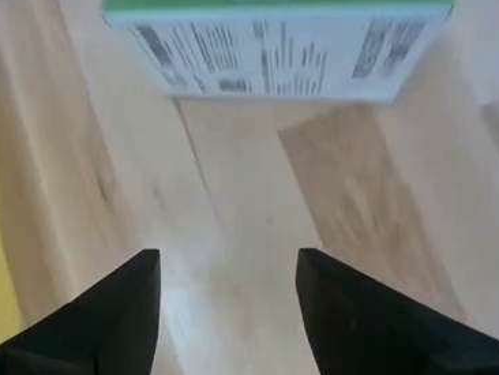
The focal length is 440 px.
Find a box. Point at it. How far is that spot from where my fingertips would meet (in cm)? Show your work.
Where the fingertips would meet: at (233, 269), depth: about 11.0 cm
Box: at (278, 32), depth: about 15.6 cm
Ahead = object depth - fingertip depth = 15.6 - 11.0 = 4.6 cm
Right of the fingertips: about 2.0 cm
Down from the fingertips: about -7.6 cm
Distance = sqrt(ahead^2 + right^2 + down^2) = sqrt(4.6^2 + 2.0^2 + (-7.6)^2) = 9.1 cm
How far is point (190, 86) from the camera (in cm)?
22.0
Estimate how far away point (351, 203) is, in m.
0.21
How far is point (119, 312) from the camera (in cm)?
7.1
